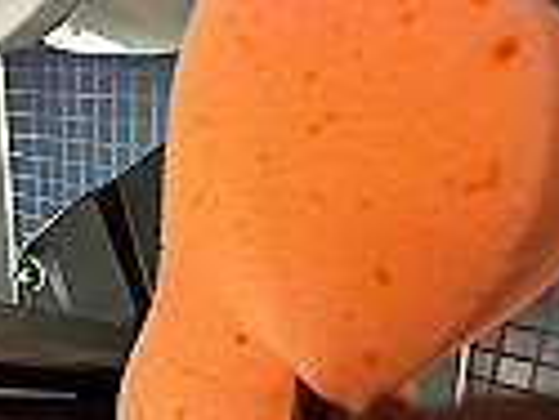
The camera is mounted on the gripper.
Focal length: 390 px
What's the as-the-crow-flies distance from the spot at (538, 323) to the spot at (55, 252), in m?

0.750 m.

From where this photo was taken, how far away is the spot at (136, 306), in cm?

52.7 cm.

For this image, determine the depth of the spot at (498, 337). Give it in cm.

63.0 cm.

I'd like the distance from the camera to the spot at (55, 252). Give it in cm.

59.1 cm.

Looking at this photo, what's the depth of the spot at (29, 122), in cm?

94.7 cm.

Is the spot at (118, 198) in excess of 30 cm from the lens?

Yes.

